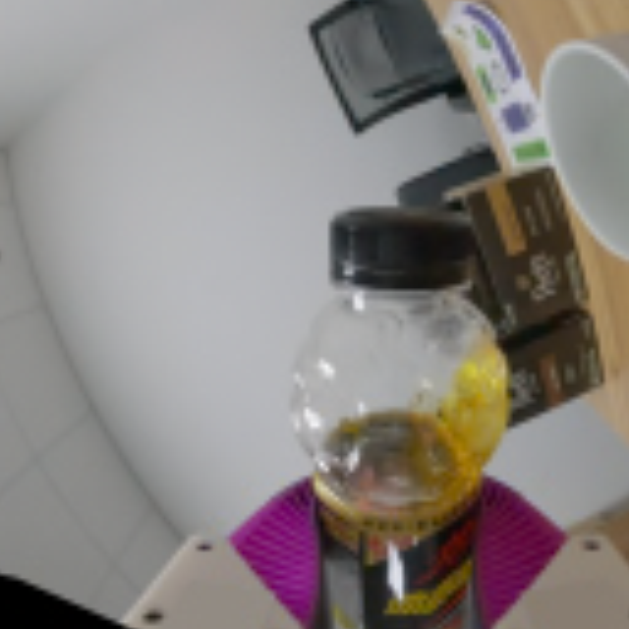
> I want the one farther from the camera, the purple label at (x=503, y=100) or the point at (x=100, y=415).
the point at (x=100, y=415)
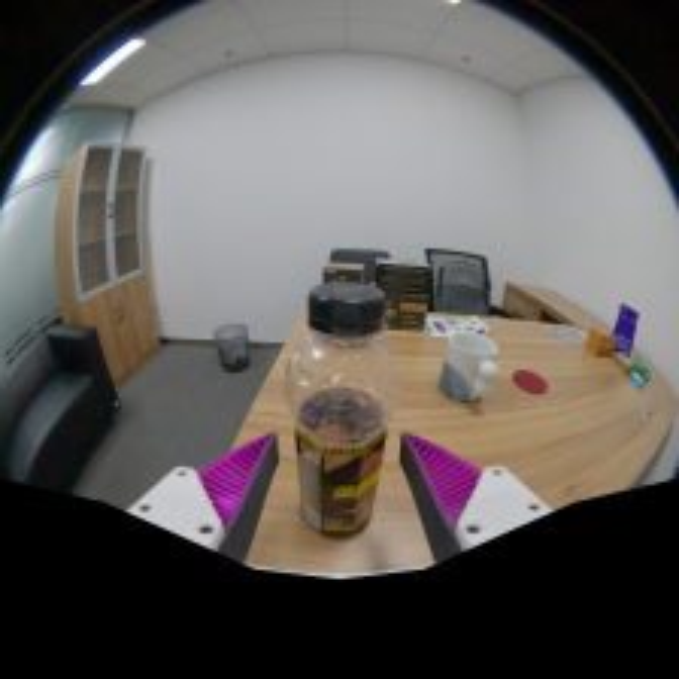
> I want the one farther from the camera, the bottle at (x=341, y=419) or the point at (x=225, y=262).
the point at (x=225, y=262)
